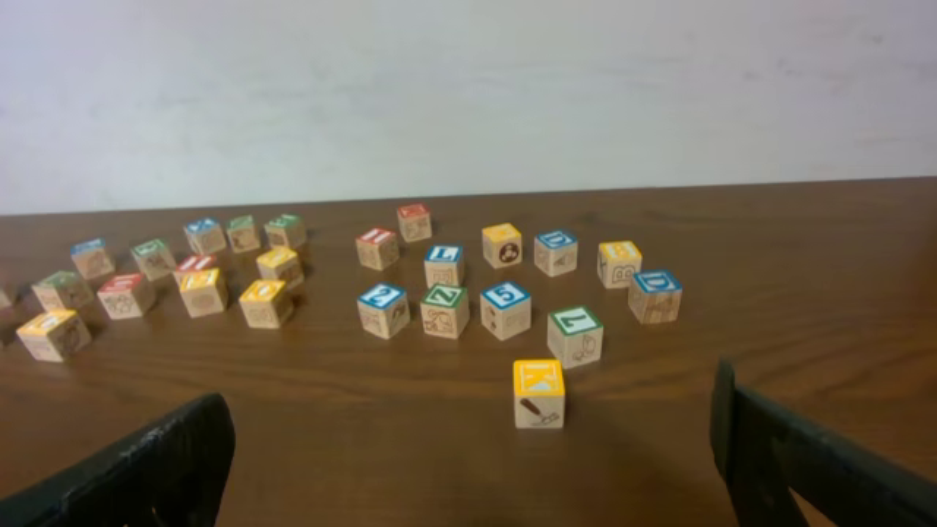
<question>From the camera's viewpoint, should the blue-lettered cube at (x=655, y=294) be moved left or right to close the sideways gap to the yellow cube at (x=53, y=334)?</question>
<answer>left</answer>
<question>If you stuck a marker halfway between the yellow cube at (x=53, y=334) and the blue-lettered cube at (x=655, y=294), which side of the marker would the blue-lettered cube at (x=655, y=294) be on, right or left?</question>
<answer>right</answer>
